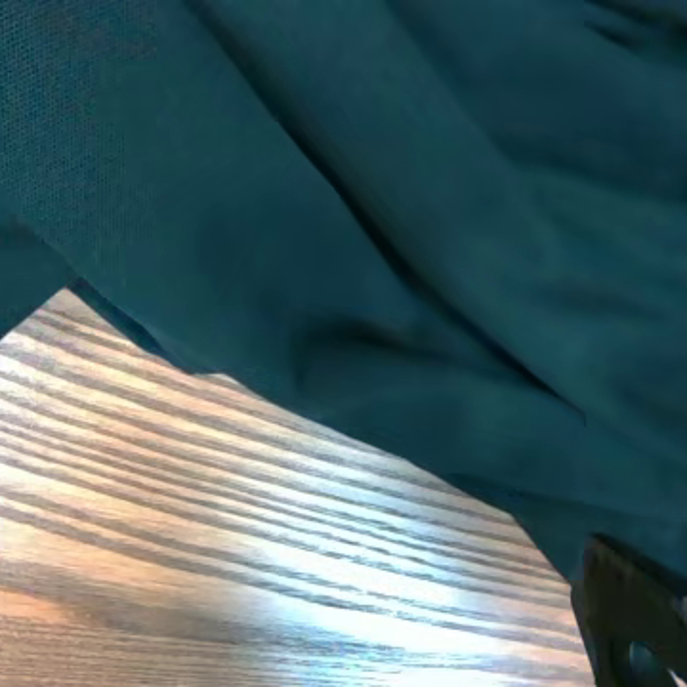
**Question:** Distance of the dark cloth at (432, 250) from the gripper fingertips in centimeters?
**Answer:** 15.7cm

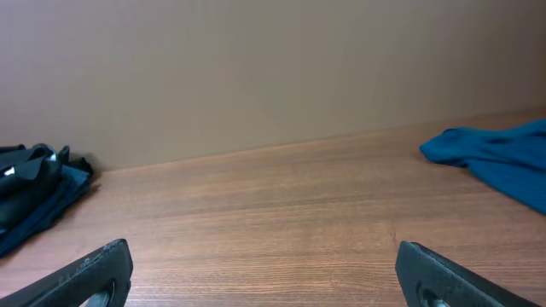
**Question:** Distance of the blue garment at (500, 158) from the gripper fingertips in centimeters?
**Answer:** 45.0cm

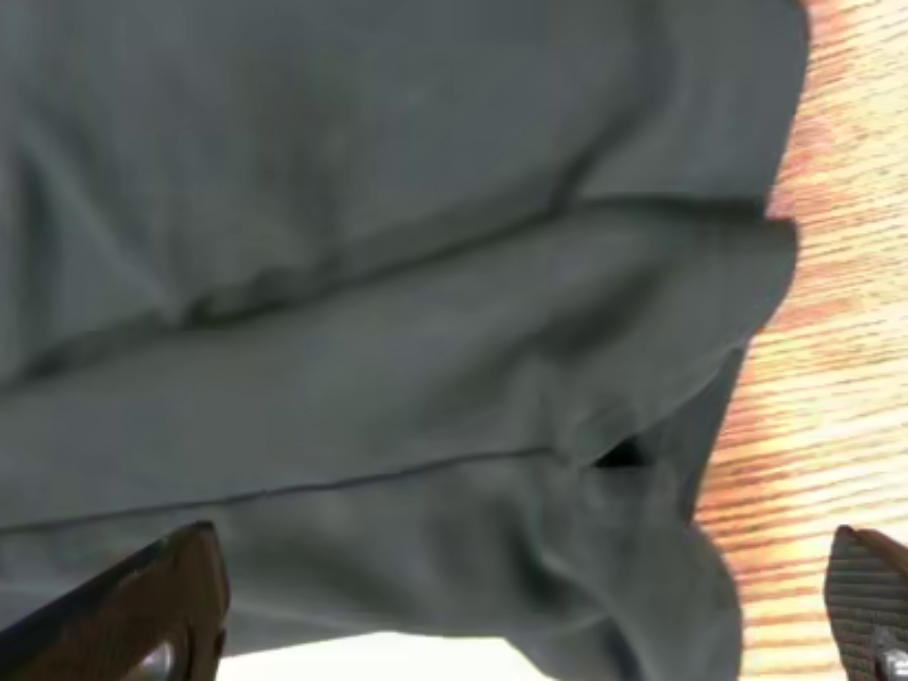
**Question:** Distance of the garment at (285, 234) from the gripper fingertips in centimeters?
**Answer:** 12.4cm

